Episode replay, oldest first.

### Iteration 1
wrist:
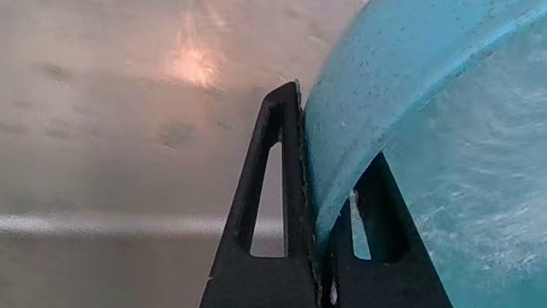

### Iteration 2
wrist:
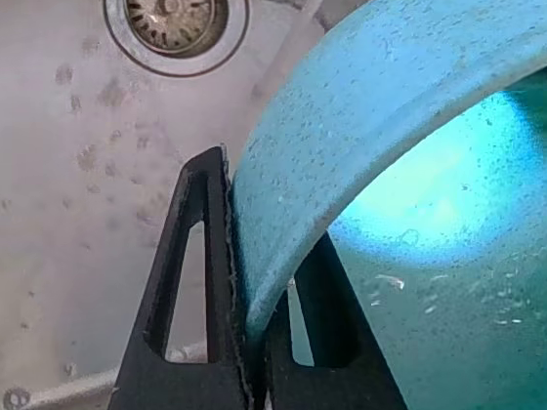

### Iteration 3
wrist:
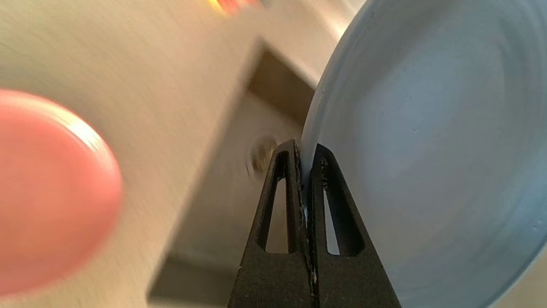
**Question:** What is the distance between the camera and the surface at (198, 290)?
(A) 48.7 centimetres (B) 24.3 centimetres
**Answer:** (A)

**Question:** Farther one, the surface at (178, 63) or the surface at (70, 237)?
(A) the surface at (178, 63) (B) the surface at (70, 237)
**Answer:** (A)

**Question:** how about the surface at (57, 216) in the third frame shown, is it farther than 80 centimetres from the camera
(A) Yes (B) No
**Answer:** (B)

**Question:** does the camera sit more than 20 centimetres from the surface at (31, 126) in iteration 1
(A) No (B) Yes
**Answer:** (B)

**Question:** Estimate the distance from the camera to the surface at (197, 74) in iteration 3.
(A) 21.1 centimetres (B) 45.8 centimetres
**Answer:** (B)

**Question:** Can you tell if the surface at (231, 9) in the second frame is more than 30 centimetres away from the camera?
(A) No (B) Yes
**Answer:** (B)

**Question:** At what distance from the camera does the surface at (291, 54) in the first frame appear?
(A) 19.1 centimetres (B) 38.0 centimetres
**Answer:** (B)

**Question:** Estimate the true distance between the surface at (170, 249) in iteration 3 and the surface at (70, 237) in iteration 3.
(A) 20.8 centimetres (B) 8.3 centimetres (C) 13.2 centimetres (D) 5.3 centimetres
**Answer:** (C)

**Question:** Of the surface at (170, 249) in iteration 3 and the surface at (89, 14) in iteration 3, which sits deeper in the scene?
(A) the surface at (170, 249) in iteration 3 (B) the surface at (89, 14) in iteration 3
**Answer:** (A)

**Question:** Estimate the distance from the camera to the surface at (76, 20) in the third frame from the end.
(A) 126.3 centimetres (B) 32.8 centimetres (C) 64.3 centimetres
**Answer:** (B)

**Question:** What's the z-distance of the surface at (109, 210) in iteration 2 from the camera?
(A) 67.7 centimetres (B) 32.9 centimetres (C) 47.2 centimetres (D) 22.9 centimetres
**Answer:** (C)

